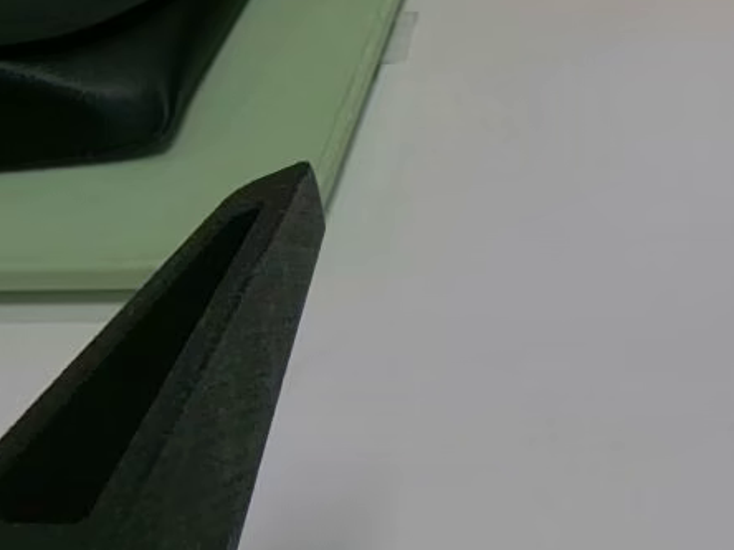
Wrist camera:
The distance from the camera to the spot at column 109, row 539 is 7.7 cm.
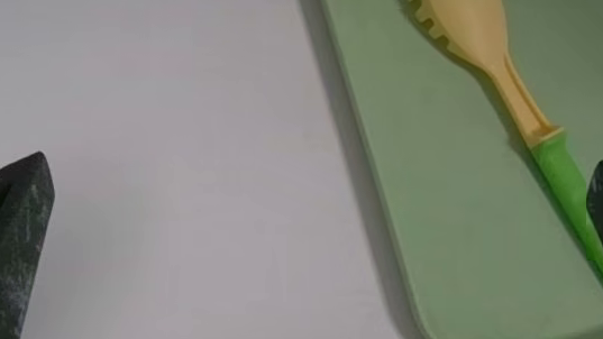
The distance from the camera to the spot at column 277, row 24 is 32.6 cm.
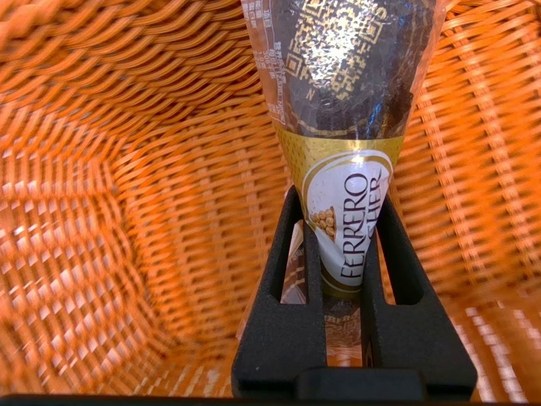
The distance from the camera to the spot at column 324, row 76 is 6.8 cm.
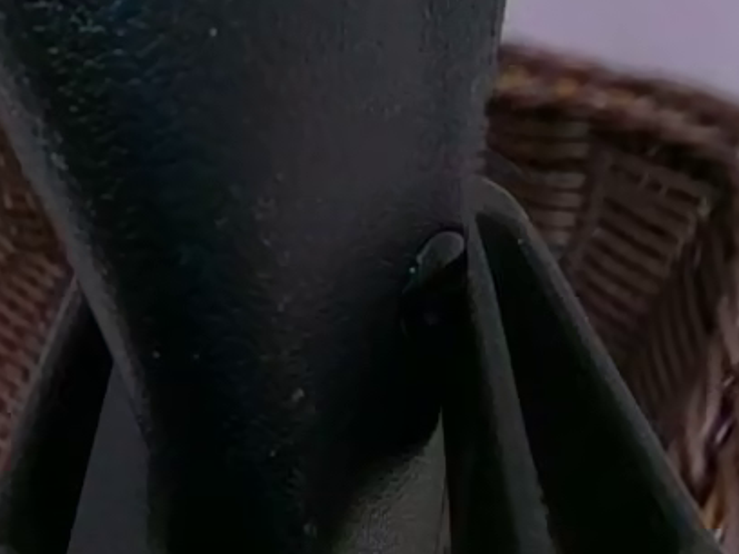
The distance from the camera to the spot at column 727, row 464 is 20.4 cm.
